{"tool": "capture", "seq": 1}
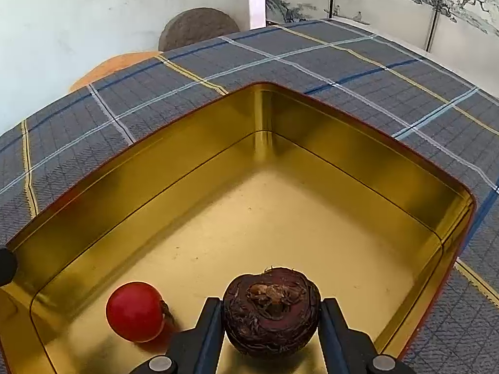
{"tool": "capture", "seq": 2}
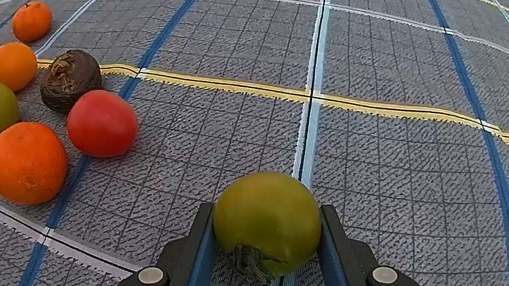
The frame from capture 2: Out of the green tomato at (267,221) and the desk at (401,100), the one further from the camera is the desk.
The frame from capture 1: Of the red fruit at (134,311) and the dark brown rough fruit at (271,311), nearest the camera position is the dark brown rough fruit.
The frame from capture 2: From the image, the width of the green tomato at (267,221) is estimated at 3.7 centimeters.
